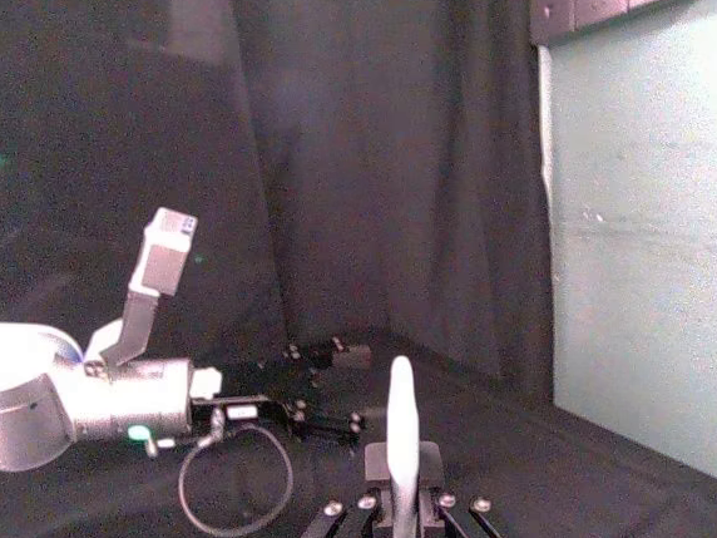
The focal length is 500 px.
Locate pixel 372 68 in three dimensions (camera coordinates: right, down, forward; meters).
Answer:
(0.023, -0.323, 0.795)

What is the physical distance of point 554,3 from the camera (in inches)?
29.66

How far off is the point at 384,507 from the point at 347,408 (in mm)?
488

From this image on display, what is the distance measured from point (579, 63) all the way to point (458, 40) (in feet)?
0.645

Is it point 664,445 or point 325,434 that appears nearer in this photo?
point 325,434

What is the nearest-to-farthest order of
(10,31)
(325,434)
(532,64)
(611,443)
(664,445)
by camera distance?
1. (325,434)
2. (611,443)
3. (10,31)
4. (664,445)
5. (532,64)

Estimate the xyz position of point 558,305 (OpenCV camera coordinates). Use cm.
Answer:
(36.4, 6.6, 89.0)

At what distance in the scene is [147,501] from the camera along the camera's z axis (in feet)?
1.501

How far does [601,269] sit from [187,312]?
0.677 metres

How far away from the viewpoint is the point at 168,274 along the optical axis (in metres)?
0.309

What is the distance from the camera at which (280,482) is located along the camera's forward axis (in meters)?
0.464

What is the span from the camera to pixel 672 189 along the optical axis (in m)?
0.682

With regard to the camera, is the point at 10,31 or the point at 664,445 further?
the point at 664,445

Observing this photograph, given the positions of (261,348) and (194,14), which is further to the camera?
(261,348)

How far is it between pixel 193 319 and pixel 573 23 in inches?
29.31

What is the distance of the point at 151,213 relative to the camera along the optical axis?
2.435 ft

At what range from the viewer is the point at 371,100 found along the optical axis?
80.7cm

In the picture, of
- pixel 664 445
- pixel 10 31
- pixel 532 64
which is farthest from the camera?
pixel 532 64

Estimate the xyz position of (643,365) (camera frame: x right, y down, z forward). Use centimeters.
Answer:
(44.8, 15.2, 76.0)

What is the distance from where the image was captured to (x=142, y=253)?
0.308 m

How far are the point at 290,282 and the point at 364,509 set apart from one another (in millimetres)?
728

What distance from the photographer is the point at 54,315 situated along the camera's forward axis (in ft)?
2.407

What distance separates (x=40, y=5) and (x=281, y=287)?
508 mm
